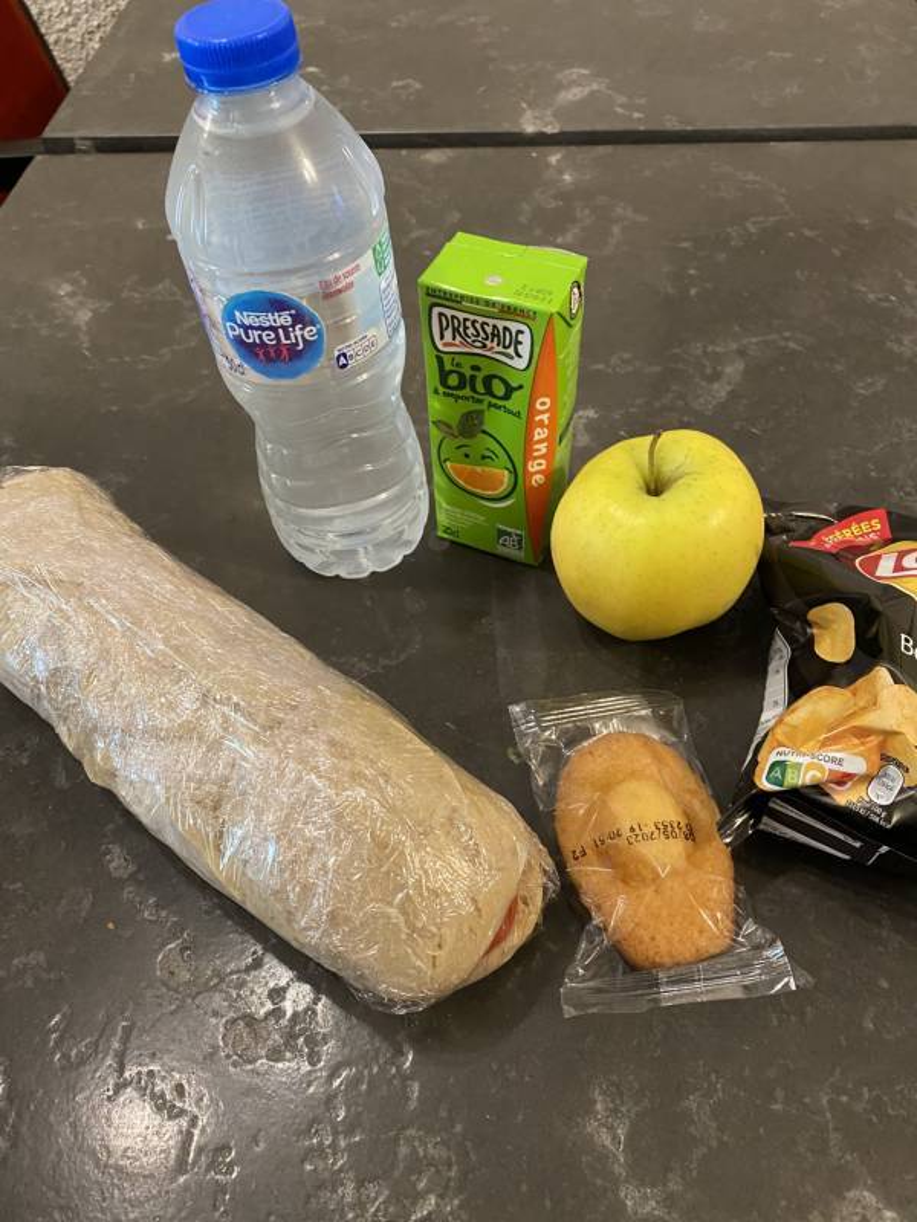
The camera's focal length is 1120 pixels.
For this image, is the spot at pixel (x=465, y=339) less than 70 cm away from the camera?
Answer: Yes
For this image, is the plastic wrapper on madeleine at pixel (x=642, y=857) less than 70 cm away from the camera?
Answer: Yes
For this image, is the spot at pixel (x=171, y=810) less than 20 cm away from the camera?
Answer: No
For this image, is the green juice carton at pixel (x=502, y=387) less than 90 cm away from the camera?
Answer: Yes
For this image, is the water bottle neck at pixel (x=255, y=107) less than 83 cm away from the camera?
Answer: Yes
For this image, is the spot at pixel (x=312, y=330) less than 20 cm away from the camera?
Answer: No
